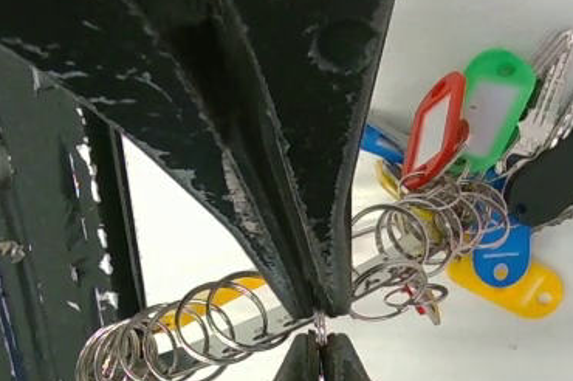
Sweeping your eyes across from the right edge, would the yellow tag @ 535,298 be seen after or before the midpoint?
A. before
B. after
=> A
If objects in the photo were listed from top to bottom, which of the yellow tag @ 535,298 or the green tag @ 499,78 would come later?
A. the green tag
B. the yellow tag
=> B
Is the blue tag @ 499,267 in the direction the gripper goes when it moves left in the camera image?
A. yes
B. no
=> B
